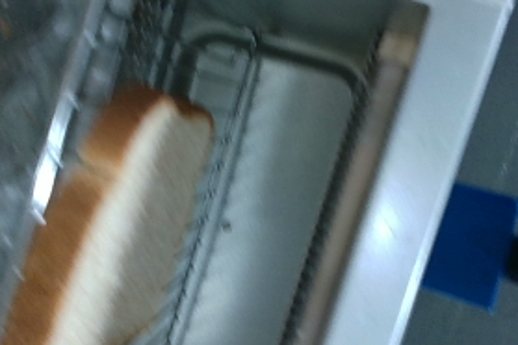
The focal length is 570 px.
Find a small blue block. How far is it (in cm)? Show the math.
Pixel: (465, 269)
Opposite edges: (456, 299), (487, 192)
Span in pixels = sqrt((487 - 456)^2 + (299 - 192)^2) = 111 px
True span ≈ 4.8 cm
Depth = focal length * true span / span in pixels = 570 * 4.8 / 111 = 24.6 cm
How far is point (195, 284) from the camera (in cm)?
40.4
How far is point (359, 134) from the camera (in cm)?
23.6
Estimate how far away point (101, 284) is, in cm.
18.3
